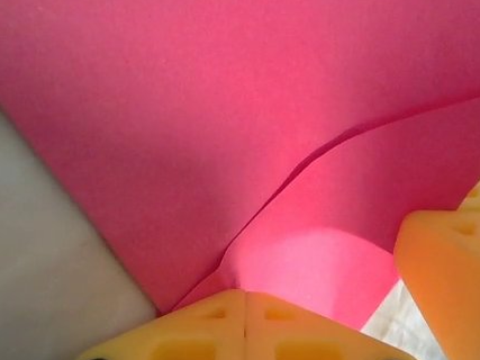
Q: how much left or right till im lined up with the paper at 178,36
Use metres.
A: left 0.01
